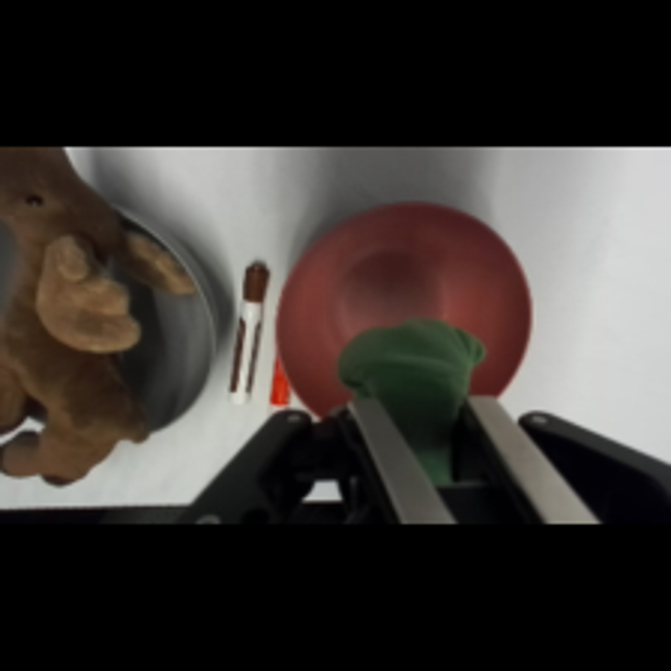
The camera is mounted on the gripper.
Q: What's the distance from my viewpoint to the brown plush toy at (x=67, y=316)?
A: about 18.4 centimetres
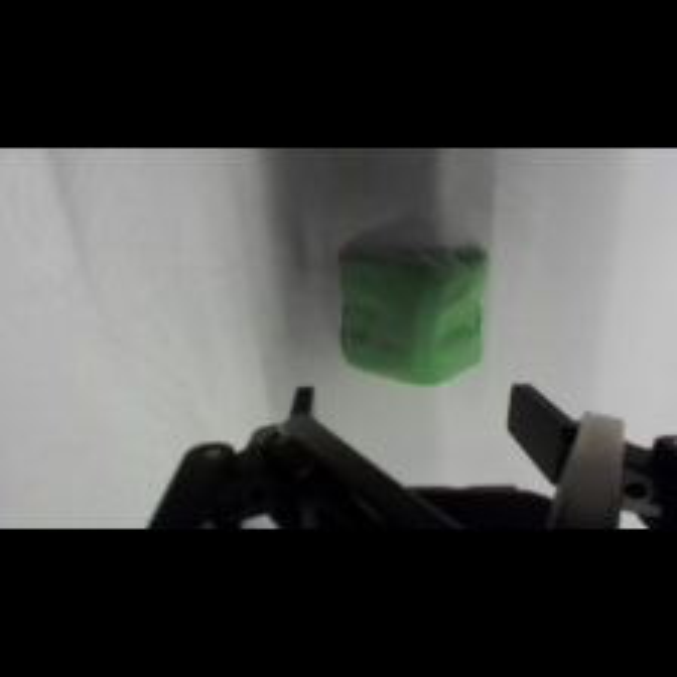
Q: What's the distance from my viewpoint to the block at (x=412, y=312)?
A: about 21.3 centimetres
